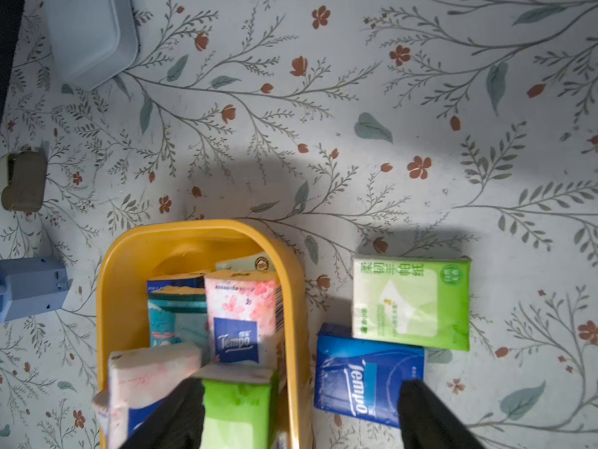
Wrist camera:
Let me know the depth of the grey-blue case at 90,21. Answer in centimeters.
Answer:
28.0 centimeters
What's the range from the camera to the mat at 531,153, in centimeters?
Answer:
19.0 centimeters
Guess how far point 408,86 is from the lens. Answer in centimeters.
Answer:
21.6 centimeters
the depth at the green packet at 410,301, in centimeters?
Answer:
18.7 centimeters
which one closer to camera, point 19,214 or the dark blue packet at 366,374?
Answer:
the dark blue packet at 366,374
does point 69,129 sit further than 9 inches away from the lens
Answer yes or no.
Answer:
yes
